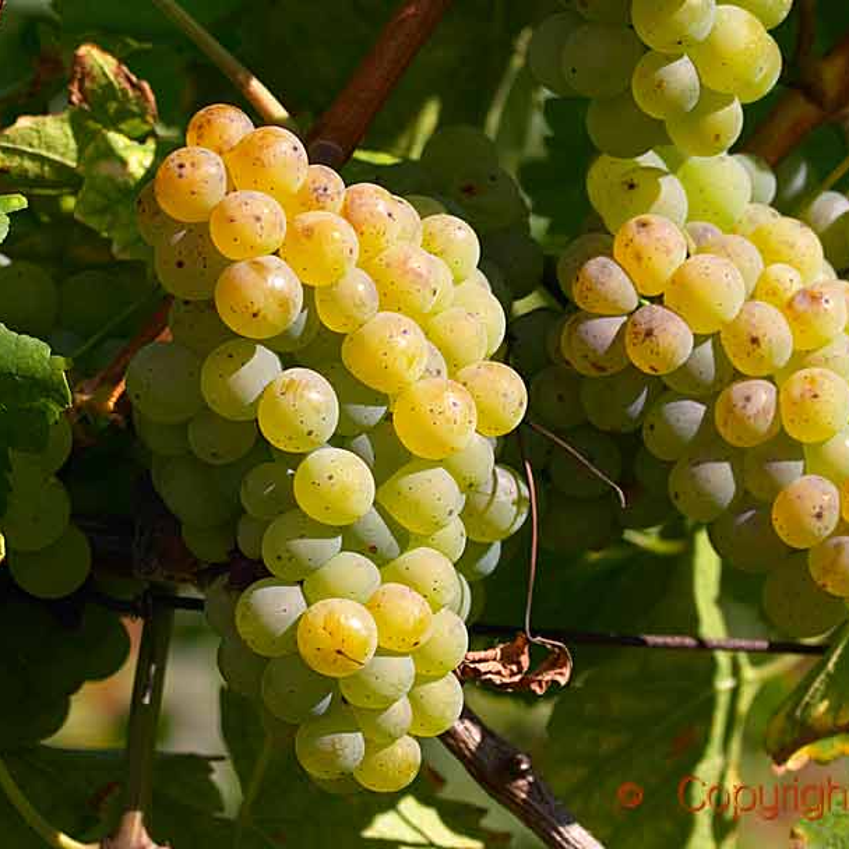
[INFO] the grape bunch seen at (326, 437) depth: 47 cm
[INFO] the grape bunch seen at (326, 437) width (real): 7 cm
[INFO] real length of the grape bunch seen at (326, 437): 13 cm
